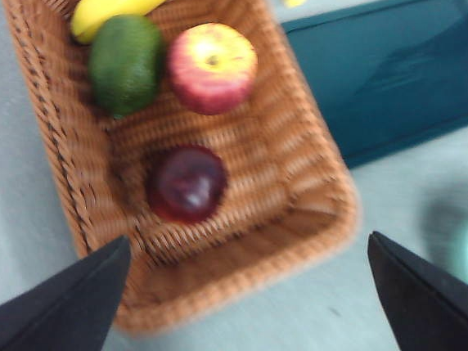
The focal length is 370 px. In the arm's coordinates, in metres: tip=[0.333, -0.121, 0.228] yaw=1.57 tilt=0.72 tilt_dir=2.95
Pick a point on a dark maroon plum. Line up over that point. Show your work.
Dark maroon plum: pixel (187, 178)
Spot straight below the gripper: (220, 268)
Offset right in the picture ≈ -0.025 m
Offset up in the picture ≈ 0.058 m
Picture right, in the arm's axes = (cos(yaw), sin(yaw)) = (cos(1.57), sin(1.57)) = (0.001, 1.000)
Picture up, in the arm's axes = (-sin(yaw), cos(yaw)) = (-1.000, 0.001)
Move = offset right × picture right + offset up × picture up = -0.025 × (0.001, 1.000) + 0.058 × (-1.000, 0.001) = (-0.058, -0.025) m
Target = tip + move = (0.333, -0.121) + (-0.058, -0.025) = (0.275, -0.146) m
Distance to move = √((-0.058)² + (-0.025)²) = 0.063 m
Lined up already (within 0.02 m)? 0.063 ≥ 0.02, so no
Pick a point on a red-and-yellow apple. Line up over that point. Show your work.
Red-and-yellow apple: pixel (213, 60)
Spot straight below the gripper: (220, 268)
Offset right in the picture ≈ -0.010 m
Offset up in the picture ≈ 0.146 m
Picture right, in the arm's axes = (cos(yaw), sin(yaw)) = (cos(1.57), sin(1.57)) = (0.001, 1.000)
Picture up, in the arm's axes = (-sin(yaw), cos(yaw)) = (-1.000, 0.001)
Move = offset right × picture right + offset up × picture up = -0.010 × (0.001, 1.000) + 0.146 × (-1.000, 0.001) = (-0.146, -0.010) m
Target = tip + move = (0.333, -0.121) + (-0.146, -0.010) = (0.187, -0.131) m
Distance to move = √((-0.146)² + (-0.010)²) = 0.146 m
Lined up already (within 0.02 m)? 0.146 ≥ 0.02, so no
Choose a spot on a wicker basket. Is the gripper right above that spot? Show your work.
Wicker basket: pixel (285, 215)
Spot straight below the gripper: (220, 268)
Offset right in the picture ≈ 0.059 m
Offset up in the picture ≈ 0.046 m
Picture right, in the arm's axes = (cos(yaw), sin(yaw)) = (cos(1.57), sin(1.57)) = (0.001, 1.000)
Picture up, in the arm's axes = (-sin(yaw), cos(yaw)) = (-1.000, 0.001)
Move = offset right × picture right + offset up × picture up = 0.059 × (0.001, 1.000) + 0.046 × (-1.000, 0.001) = (-0.046, 0.059) m
Target = tip + move = (0.333, -0.121) + (-0.046, 0.059) = (0.287, -0.062) m
Distance to move = √((-0.046)² + 0.059²) = 0.075 m
Lined up (within 0.02 m)? 0.075 ≥ 0.02, so no
